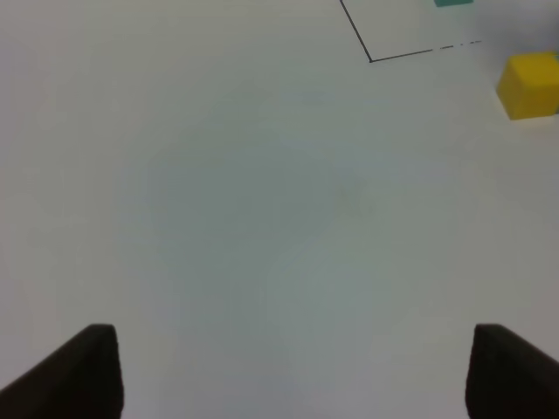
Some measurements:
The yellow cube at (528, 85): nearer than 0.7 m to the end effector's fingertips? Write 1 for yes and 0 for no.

1

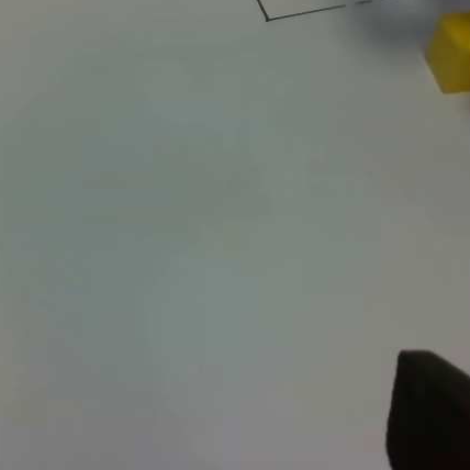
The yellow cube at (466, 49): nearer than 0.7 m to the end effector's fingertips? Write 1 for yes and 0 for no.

1

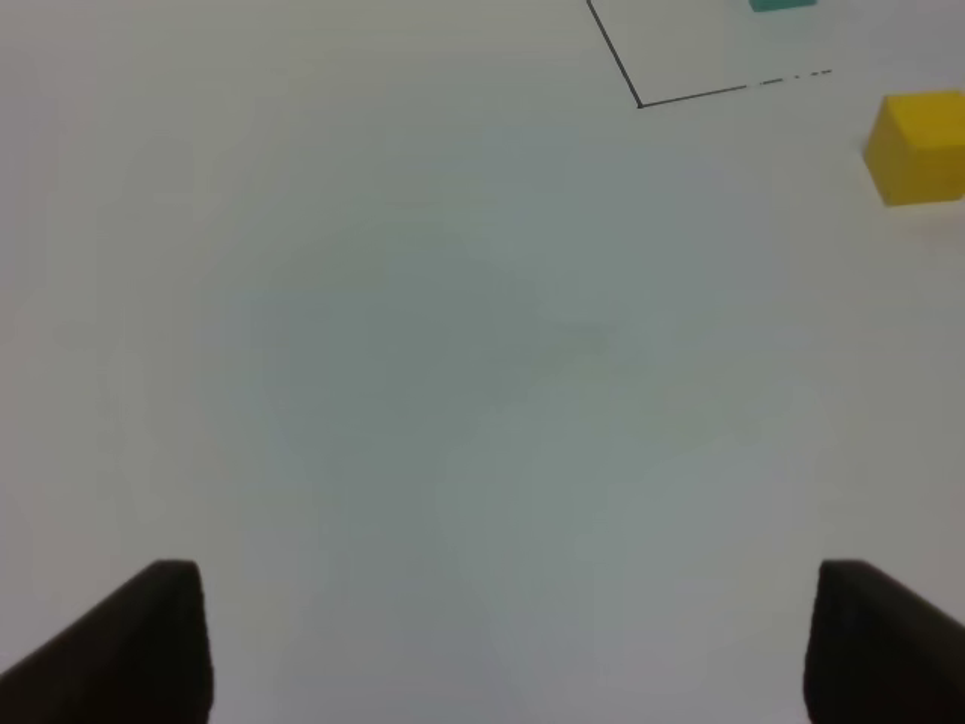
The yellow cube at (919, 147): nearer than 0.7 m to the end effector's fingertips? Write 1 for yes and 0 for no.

1

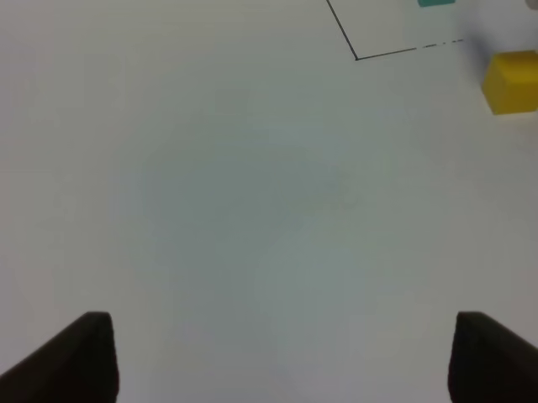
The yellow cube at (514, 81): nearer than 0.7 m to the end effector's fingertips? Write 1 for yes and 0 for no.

1

